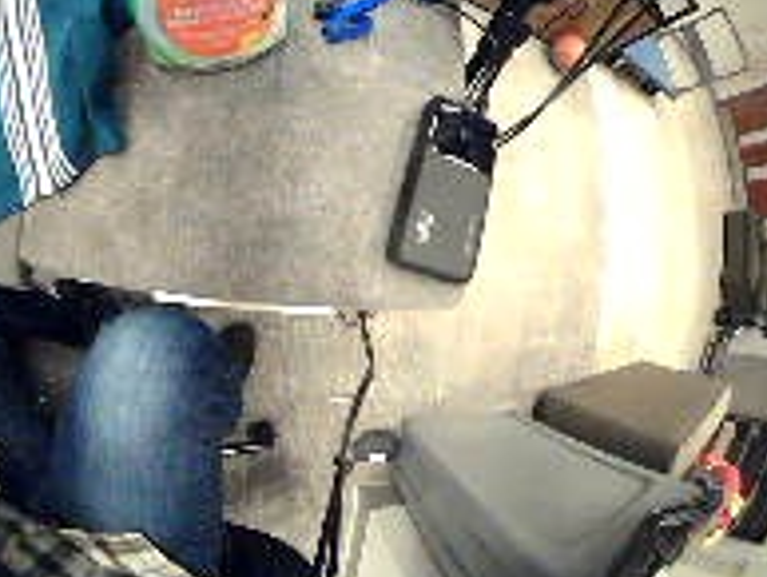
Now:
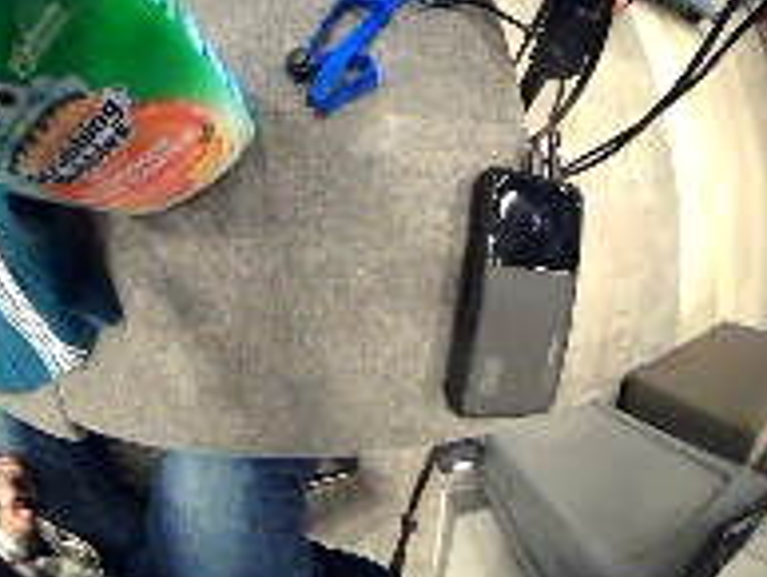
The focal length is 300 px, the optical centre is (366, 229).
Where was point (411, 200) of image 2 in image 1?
[378, 109]
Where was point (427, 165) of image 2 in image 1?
[393, 91]
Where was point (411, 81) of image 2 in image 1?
[393, 40]
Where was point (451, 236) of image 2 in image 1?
[402, 140]
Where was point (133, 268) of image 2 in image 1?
[150, 112]
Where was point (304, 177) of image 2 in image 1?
[307, 76]
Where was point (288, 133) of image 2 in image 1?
[302, 48]
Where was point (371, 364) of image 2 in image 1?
[330, 217]
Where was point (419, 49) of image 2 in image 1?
[402, 23]
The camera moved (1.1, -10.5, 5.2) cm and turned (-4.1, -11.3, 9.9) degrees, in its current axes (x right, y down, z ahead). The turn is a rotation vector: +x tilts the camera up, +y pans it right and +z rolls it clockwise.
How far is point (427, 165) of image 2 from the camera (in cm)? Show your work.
Match in image 1: (393, 91)
Lens distortion: too large to triangulate
Depth ≈ 17.9 cm
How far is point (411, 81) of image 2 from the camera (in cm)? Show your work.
Match in image 1: (393, 40)
Lens distortion: too large to triangulate
Depth ≈ 18.1 cm
